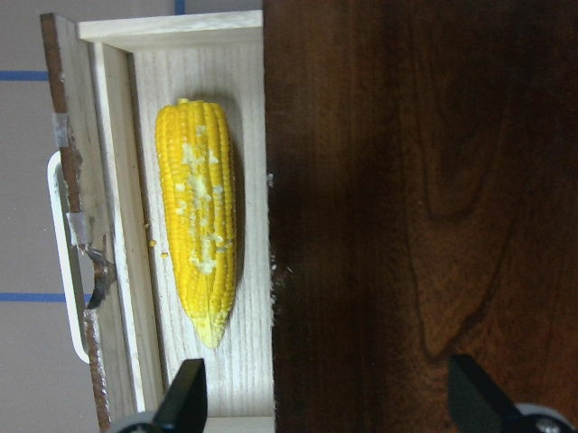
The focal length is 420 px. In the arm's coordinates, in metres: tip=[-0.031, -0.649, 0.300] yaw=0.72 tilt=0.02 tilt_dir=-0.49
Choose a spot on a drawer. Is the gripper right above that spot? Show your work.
Drawer: pixel (119, 69)
Where the gripper would land: (312, 296)
Offset right in the image ~ -0.131 m
Offset up in the image ~ 0.147 m
Image right, in the arm's axes = (cos(yaw), sin(yaw)) = (cos(0.72), sin(0.72)) = (0.752, 0.659)
Image up, in the arm's axes = (-sin(yaw), cos(yaw)) = (-0.659, 0.752)
Move = offset right * image right + offset up * image up = -0.131 * (0.752, 0.659) + 0.147 * (-0.659, 0.752) = (-0.195, 0.024) m
New position = tip + move = (-0.031, -0.649) + (-0.195, 0.024) = (-0.226, -0.625) m
Distance to move = sqrt((-0.195)**2 + 0.024**2) = 0.196 m
Lined up (within 0.02 m)? 0.196 >= 0.02, so no
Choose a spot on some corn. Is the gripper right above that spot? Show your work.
Corn: pixel (193, 149)
Where the gripper would land: (312, 296)
Offset right in the image ~ -0.074 m
Offset up in the image ~ 0.089 m
Image right, in the arm's axes = (cos(yaw), sin(yaw)) = (cos(0.72), sin(0.72)) = (0.752, 0.659)
Image up, in the arm's axes = (-sin(yaw), cos(yaw)) = (-0.659, 0.752)
Move = offset right * image right + offset up * image up = -0.074 * (0.752, 0.659) + 0.089 * (-0.659, 0.752) = (-0.114, 0.018) m
New position = tip + move = (-0.031, -0.649) + (-0.114, 0.018) = (-0.145, -0.631) m
Distance to move = sqrt((-0.114)**2 + 0.018**2) = 0.115 m
Lined up (within 0.02 m)? 0.115 >= 0.02, so no
